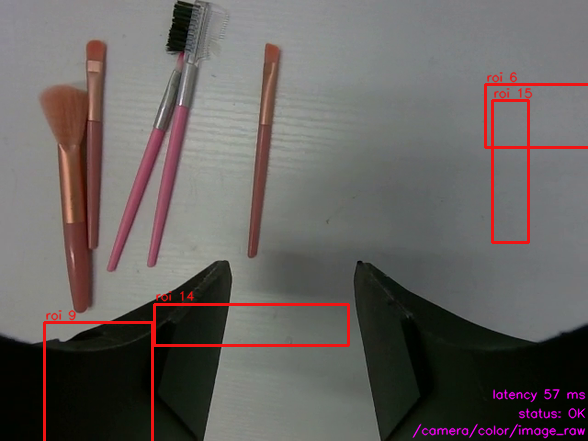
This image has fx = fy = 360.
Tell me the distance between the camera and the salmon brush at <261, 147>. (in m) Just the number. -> 0.175
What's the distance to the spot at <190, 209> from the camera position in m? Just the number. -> 0.185
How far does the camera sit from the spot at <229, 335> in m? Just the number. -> 0.194
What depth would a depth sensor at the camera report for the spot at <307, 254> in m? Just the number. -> 0.184
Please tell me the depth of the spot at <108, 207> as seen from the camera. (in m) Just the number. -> 0.188
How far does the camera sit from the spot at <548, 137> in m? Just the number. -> 0.167
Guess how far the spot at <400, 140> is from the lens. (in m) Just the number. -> 0.172
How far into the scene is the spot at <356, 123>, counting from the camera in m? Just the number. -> 0.173
